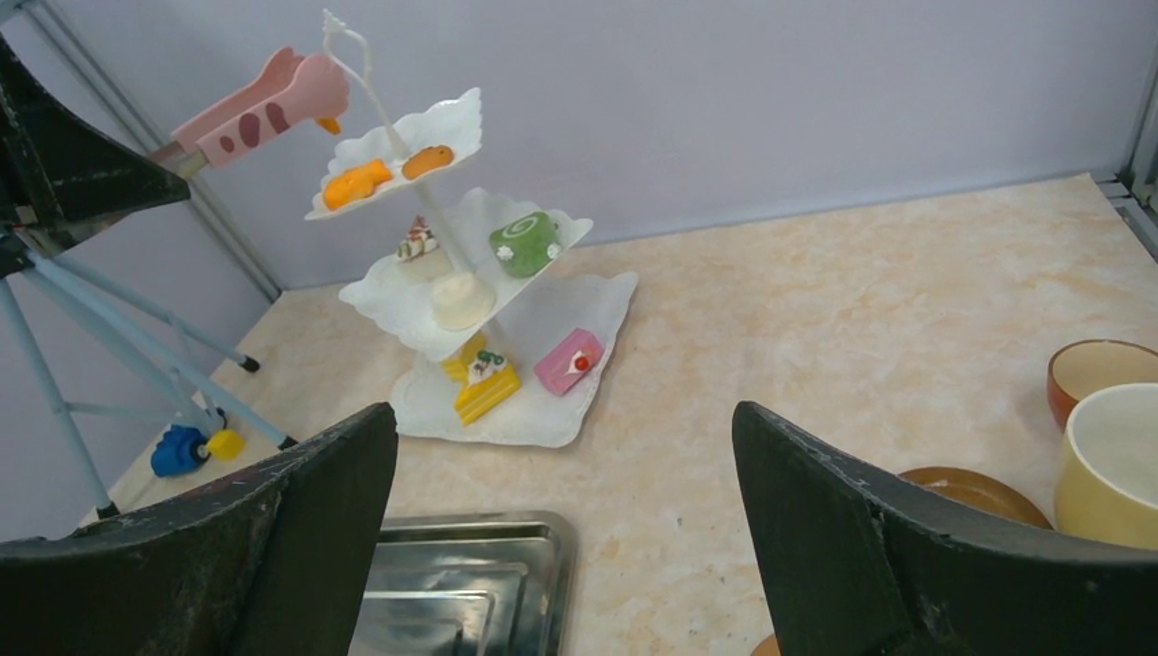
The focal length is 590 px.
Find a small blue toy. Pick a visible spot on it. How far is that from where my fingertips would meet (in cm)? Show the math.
Where the fingertips would meet: pixel (563, 414), depth ≈ 14.9 cm
Small blue toy: pixel (179, 454), depth ≈ 68.9 cm
Forward = object depth - fingertip depth = 68.9 - 14.9 = 54.0 cm
Right of the fingertips ≈ -46.8 cm
Down from the fingertips ≈ 12.4 cm
Straight-line distance = sqrt(forward^2 + right^2 + down^2) = sqrt(54.0^2 + (-46.8)^2 + 12.4^2) = 72.5 cm
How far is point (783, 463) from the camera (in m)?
0.113
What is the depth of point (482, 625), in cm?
44.2
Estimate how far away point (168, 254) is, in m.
0.878
